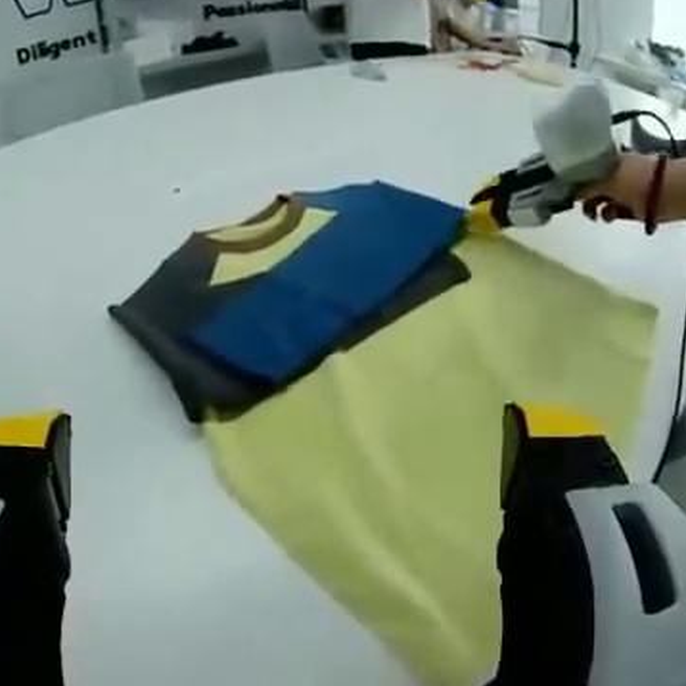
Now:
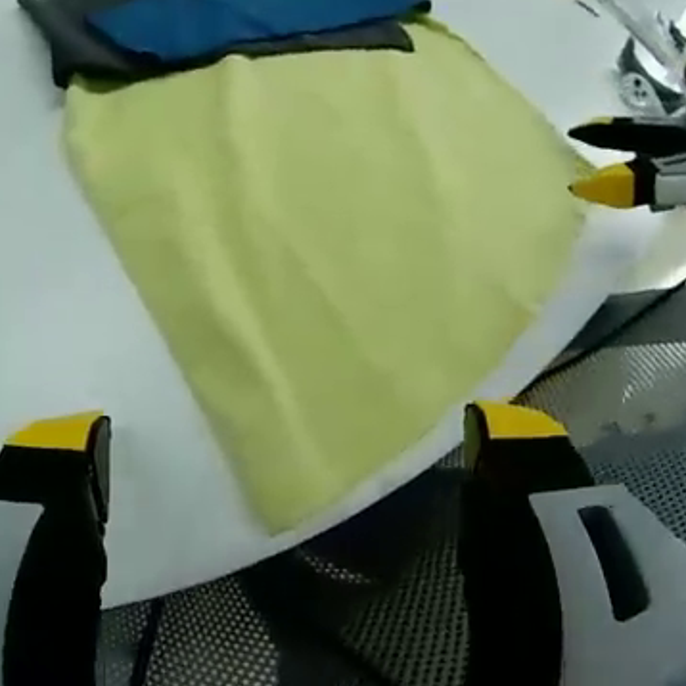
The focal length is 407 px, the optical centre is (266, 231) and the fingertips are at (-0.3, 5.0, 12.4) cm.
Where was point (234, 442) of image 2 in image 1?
[414, 660]
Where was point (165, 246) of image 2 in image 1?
[331, 545]
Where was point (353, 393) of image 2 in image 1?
[490, 599]
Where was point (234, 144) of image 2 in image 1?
[360, 443]
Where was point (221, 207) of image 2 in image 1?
[363, 502]
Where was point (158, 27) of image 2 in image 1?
[258, 338]
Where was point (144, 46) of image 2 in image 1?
[256, 367]
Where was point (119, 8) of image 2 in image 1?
[216, 320]
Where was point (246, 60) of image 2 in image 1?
[343, 354]
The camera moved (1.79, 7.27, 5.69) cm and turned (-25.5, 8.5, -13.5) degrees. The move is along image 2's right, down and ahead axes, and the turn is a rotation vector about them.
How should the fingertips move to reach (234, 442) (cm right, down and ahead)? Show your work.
Same point in image 1: (414, 660)
Lens distortion: too large to triangulate
Depth by eye ≈ 13.5 cm
Right of the camera ≈ -1.2 cm
Down from the camera ≈ 7.7 cm
Offset = (right, down, depth) - fingertips = (-1.2, 7.7, 13.5) - (-0.3, 5.0, 12.4) = (-0.9, 2.7, 1.1) cm
Between the fingers? no
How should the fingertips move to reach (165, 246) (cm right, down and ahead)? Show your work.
Same point in image 1: (331, 545)
Lens distortion: too large to triangulate
Depth by eye ≈ 17.0 cm
Right of the camera = (x - centre x) * depth / focal length = (165 - 266) * 17.0 / 407 = -4.2 cm
Down from the camera = (y - centre y) * depth / focal length = (246 - 231) * 17.0 / 407 = 0.6 cm
Offset = (right, down, depth) - fingertips = (-4.2, 0.6, 17.0) - (-0.3, 5.0, 12.4) = (-3.9, -4.4, 4.6) cm
Between the fingers? no
